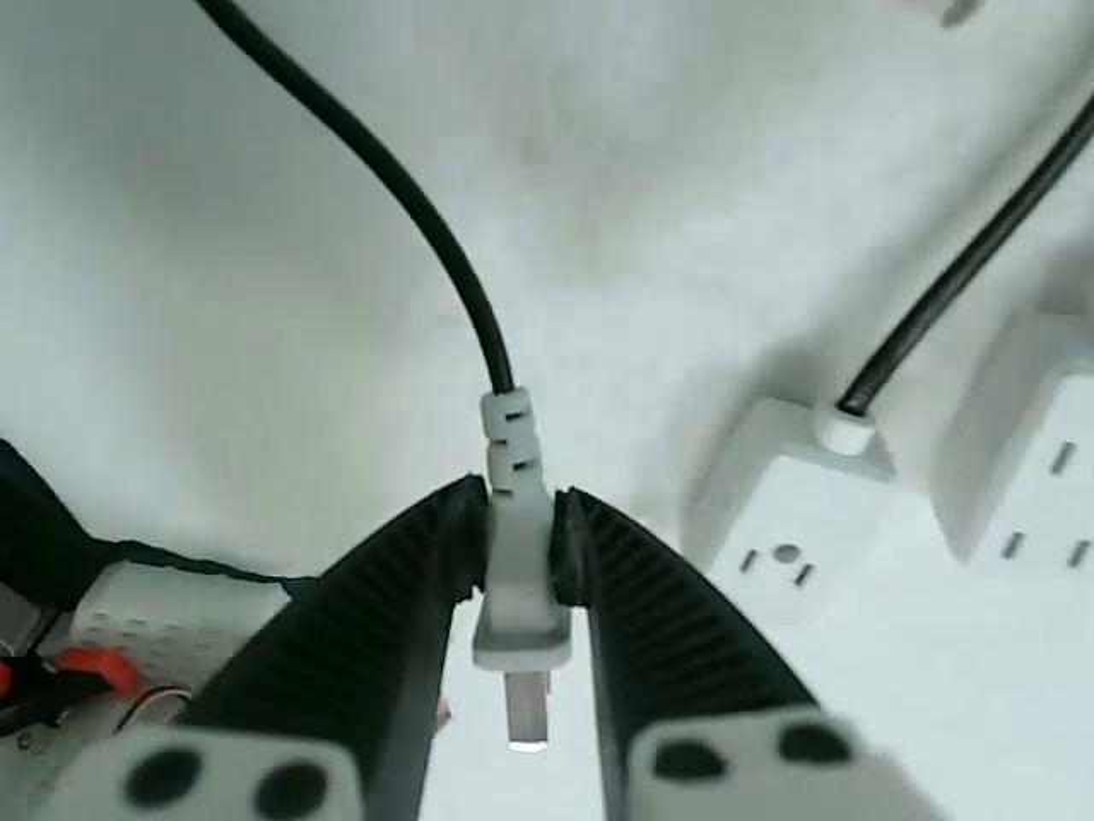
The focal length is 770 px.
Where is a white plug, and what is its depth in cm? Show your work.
Position in the image: (788, 508)
Edges: (715, 467), (865, 546)
Span in the image = √((865 − 715)² + (546 − 467)²) = 170 px
Real span ≈ 3.3 cm
Distance = focal length × real span / span in the image = 770 × 3.3 / 170 = 14.9 cm
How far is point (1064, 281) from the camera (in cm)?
13.5
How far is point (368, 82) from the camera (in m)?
0.133
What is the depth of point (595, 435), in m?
0.171
